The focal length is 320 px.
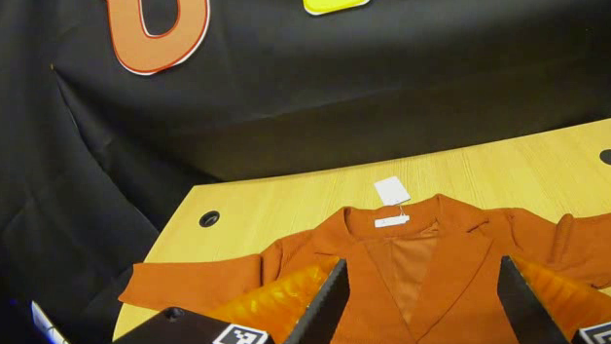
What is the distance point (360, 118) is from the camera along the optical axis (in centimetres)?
55.1

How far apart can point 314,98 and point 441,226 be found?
1.056 feet

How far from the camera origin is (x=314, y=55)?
0.482m

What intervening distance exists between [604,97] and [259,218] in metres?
0.763

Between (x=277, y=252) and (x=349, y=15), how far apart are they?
0.443 metres

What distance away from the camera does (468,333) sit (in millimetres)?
256

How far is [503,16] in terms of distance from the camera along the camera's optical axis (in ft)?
1.154

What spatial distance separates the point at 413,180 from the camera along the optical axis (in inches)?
21.45

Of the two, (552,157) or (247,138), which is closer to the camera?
(552,157)

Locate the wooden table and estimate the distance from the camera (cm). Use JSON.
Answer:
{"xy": [526, 173], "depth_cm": 42.6}

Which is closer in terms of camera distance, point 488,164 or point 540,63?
point 540,63

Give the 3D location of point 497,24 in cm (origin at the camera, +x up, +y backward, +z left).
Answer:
(26.4, -36.5, -28.3)

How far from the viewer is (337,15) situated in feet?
1.414

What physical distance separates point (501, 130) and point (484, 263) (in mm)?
329

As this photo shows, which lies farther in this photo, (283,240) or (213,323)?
(283,240)

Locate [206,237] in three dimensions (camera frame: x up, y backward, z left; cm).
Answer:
(-15.3, -62.5, 21.7)

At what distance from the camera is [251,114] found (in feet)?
1.938

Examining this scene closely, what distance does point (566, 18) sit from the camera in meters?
0.311
